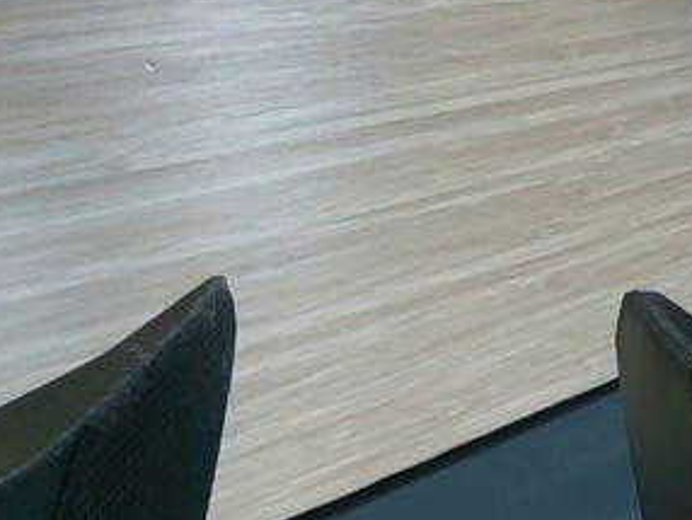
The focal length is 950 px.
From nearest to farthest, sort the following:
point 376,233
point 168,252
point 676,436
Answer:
point 676,436 → point 168,252 → point 376,233

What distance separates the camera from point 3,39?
241mm

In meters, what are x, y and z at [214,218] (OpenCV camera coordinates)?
(-0.038, -0.012, 0.284)

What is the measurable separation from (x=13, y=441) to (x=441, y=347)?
0.26 m

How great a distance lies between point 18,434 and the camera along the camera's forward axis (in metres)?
0.09

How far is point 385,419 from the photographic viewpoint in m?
0.34

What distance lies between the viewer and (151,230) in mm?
275

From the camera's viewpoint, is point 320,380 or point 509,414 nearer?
point 320,380

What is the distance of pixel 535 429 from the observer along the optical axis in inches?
14.89

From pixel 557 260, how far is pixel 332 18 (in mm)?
136

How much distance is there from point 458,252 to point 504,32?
78 mm

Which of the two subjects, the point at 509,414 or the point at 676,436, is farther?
the point at 509,414

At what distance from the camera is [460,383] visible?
35.3cm

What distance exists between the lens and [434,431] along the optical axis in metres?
0.35

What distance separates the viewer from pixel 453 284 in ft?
1.11

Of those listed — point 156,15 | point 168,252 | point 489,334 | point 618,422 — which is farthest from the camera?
point 618,422

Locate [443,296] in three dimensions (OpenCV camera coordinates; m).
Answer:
(0.035, 0.013, 0.337)

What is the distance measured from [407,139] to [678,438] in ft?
0.69

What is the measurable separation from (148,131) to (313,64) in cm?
5.3

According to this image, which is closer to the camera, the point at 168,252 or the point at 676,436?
the point at 676,436

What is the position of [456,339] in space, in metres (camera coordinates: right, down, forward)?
(0.040, 0.029, 0.346)

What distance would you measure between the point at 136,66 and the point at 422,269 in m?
0.12

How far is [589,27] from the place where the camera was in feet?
1.10
